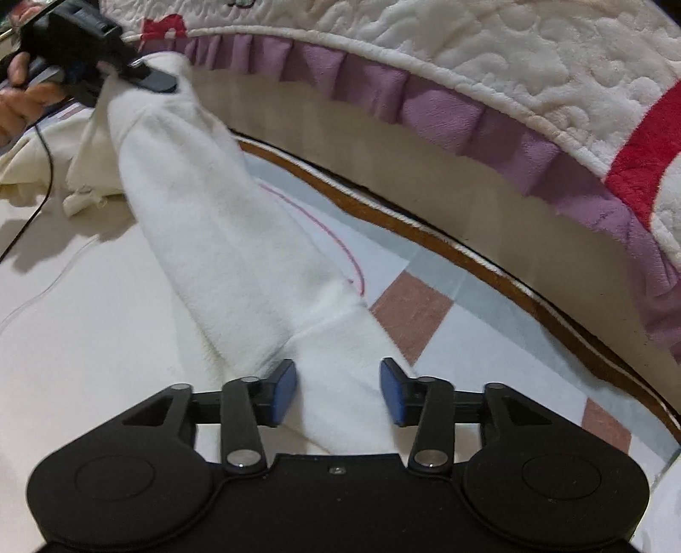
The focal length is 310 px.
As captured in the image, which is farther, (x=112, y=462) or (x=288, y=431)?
(x=288, y=431)

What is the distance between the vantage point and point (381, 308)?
0.210 metres

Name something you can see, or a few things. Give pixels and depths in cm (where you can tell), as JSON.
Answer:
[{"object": "white fleece garment", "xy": [221, 238]}, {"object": "rug", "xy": [447, 340], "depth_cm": 19.9}, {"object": "quilted cream bedspread", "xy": [489, 64], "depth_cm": 14.5}]

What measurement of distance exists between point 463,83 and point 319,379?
201 millimetres

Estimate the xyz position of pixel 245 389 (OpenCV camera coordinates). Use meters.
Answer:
(-0.027, 0.028, 0.088)

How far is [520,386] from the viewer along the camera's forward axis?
18.1 centimetres

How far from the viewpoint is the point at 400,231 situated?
26.0 centimetres

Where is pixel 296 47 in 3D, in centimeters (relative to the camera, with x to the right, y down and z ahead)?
(-3.6, -21.8, 22.0)

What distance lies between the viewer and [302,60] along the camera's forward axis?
0.225 m

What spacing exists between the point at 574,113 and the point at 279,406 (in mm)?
218

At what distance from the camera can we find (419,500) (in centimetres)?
4.6

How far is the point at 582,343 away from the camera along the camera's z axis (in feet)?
0.673

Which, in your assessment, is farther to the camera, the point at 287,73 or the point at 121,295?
the point at 287,73

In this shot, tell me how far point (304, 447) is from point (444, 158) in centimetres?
21.4

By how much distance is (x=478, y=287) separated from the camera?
230mm

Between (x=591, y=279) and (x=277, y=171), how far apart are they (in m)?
0.298

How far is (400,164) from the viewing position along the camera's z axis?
0.247 m
